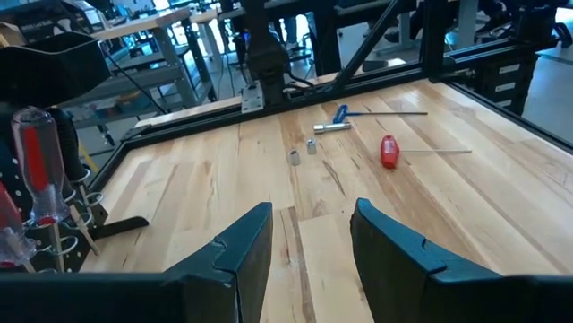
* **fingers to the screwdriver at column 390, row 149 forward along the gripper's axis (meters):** 0.32
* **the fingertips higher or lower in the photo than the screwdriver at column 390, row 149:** lower
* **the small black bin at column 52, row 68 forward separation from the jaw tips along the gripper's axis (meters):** 0.17
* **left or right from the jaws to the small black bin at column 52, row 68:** left
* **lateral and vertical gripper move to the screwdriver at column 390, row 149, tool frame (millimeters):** 142 right, 72 down
